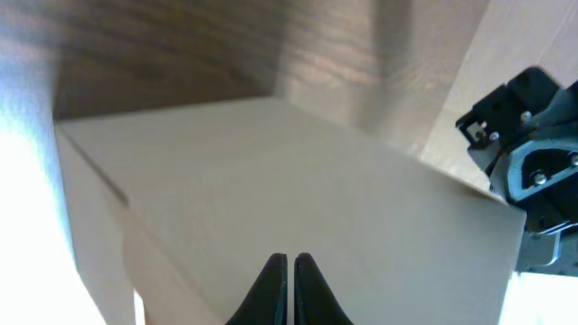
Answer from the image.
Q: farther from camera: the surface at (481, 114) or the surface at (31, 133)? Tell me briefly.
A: The surface at (481, 114) lies farther out.
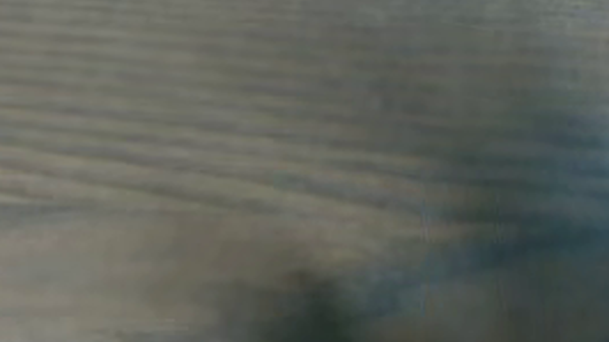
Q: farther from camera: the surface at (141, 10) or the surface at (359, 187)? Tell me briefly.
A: The surface at (141, 10) lies farther out.
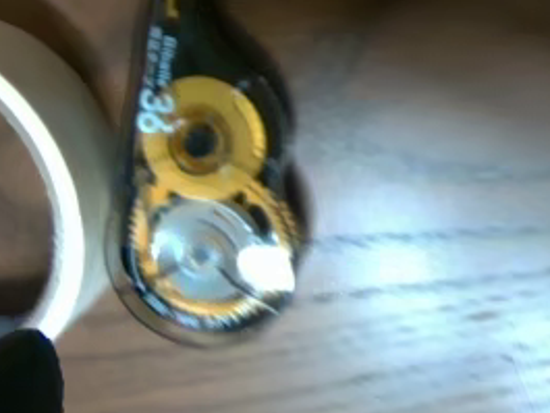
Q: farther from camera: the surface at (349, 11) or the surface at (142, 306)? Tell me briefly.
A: The surface at (142, 306) lies farther out.
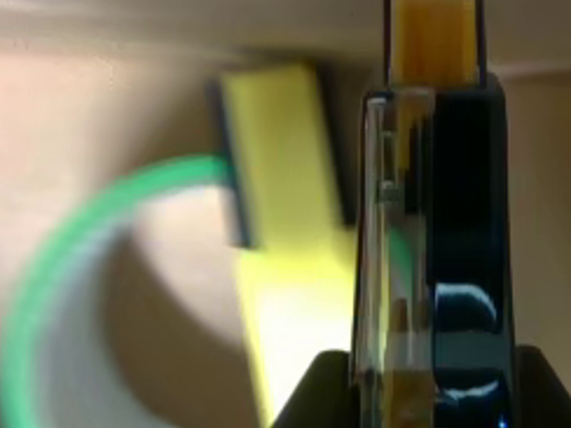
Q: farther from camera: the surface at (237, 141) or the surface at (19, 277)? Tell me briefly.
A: The surface at (19, 277) lies farther out.
